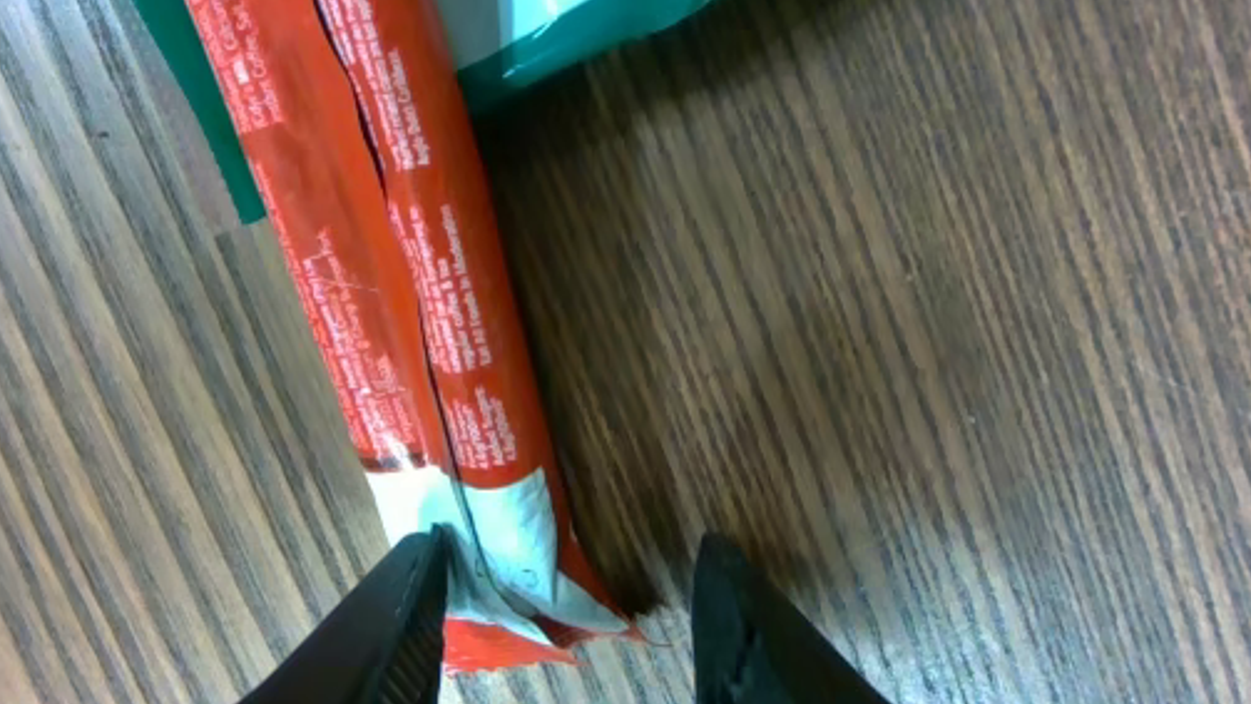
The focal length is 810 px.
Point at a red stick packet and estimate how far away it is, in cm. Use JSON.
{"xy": [324, 46], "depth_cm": 7.6}
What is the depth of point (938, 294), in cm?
8.6
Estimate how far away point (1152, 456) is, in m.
0.084
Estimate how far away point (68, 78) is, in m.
0.104
